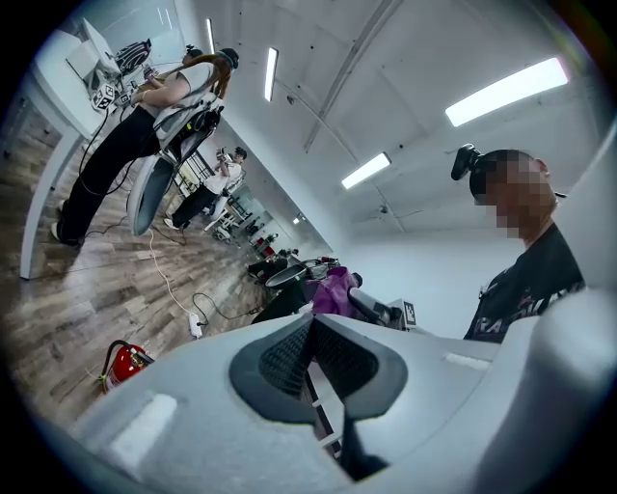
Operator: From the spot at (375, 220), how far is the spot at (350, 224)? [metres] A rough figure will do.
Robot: around 1.04 metres
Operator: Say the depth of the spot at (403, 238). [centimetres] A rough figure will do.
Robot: around 251 centimetres
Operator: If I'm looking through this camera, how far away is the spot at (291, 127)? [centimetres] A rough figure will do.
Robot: around 329 centimetres
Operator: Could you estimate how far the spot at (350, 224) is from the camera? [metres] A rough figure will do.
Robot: around 4.19 metres
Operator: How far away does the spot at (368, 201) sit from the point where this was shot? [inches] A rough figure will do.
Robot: around 121 inches
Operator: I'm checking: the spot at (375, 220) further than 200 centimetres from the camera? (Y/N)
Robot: Y
